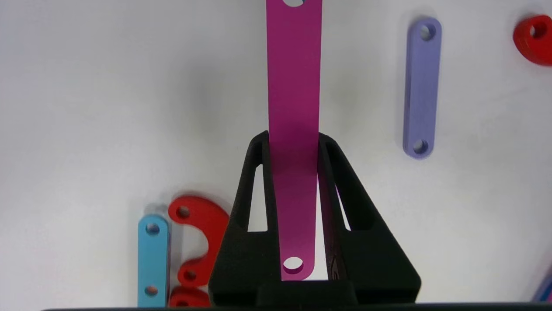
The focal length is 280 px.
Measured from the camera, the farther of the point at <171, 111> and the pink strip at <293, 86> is the point at <171, 111>.
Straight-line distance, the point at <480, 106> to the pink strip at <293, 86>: 15 centimeters.
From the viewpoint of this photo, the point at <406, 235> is 21 centimeters away.
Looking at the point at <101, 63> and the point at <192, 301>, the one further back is the point at <192, 301>.
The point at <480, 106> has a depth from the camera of 19 centimeters.
